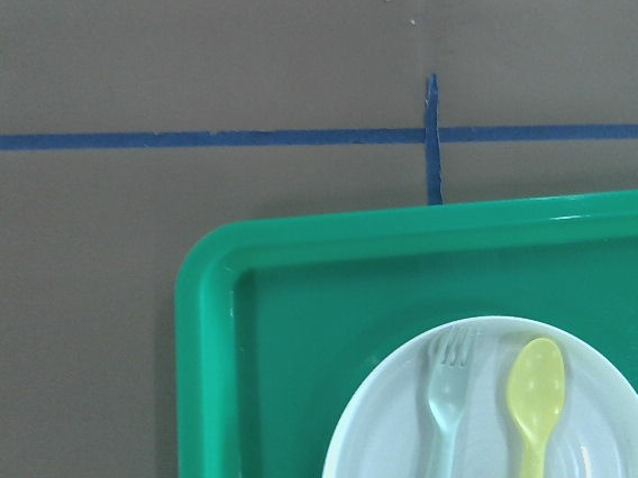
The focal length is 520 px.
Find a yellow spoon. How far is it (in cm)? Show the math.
Pixel: (537, 379)
Opposite edges: (509, 407), (562, 407)
Size in the image = 562 - 509 = 53 px
Actual size ≈ 3.0 cm
Distance from the camera = focal length · actual size / size in the image = 520 · 3.0 / 53 = 29.4 cm
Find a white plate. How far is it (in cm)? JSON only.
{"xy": [604, 435], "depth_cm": 29.9}
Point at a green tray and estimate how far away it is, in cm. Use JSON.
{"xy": [293, 304], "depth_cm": 30.3}
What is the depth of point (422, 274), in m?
0.312
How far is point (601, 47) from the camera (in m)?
0.345
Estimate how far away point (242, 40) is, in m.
0.328
